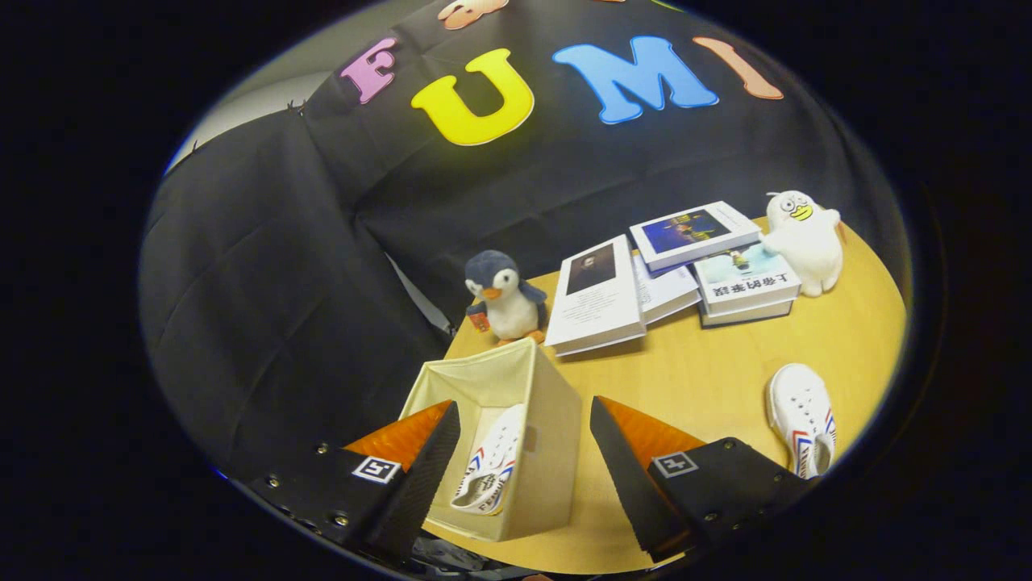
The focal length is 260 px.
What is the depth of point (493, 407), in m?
0.428
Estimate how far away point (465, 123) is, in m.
0.595
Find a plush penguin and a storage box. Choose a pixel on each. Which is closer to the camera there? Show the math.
Plush penguin: pixel (510, 303), depth ≈ 51.8 cm
Storage box: pixel (503, 378), depth ≈ 35.0 cm
Comparison: 35.0 < 51.8
Closer to the camera: storage box
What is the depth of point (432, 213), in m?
0.833
